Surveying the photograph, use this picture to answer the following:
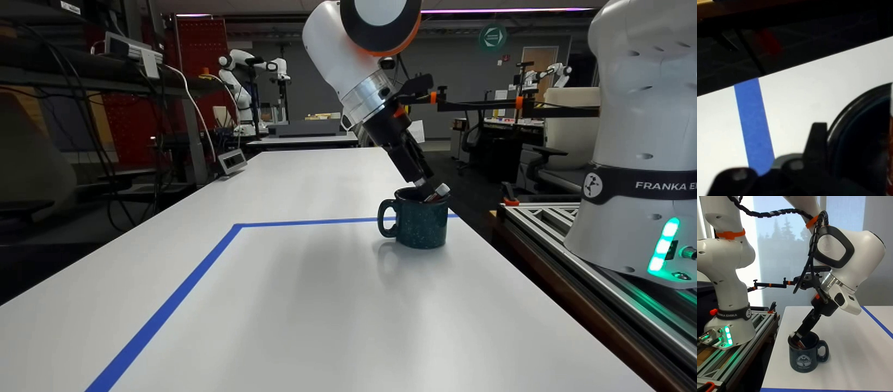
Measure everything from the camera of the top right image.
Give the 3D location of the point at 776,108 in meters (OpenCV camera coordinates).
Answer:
(-0.015, 0.009, 0.292)

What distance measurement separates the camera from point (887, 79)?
0.27 m

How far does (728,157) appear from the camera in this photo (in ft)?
0.96

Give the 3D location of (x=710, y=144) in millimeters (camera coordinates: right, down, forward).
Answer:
(-73, 41, 301)

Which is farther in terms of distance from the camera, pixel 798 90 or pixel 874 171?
pixel 798 90

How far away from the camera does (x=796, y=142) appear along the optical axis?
279 mm

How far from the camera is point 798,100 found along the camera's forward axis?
11.33 inches

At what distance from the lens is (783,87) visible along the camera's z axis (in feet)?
0.97

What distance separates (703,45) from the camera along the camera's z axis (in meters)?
1.25

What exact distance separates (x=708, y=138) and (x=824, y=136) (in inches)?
7.26

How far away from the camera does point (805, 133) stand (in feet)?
0.92

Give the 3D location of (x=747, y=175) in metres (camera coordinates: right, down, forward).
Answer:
(-0.016, 0.026, 0.112)

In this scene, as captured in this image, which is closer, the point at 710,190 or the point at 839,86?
the point at 710,190

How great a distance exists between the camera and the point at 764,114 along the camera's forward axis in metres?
0.29

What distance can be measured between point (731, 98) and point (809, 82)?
75mm

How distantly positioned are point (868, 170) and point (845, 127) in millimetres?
50

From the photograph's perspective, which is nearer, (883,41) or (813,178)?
(813,178)

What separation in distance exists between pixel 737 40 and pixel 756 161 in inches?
10.79

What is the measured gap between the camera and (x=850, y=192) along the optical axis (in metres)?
0.09

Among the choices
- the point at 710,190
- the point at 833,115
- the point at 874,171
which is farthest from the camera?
the point at 833,115

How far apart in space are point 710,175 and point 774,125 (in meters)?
0.07

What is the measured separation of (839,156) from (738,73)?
1042 mm

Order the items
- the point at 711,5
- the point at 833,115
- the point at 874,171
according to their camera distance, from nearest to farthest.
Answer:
1. the point at 874,171
2. the point at 833,115
3. the point at 711,5
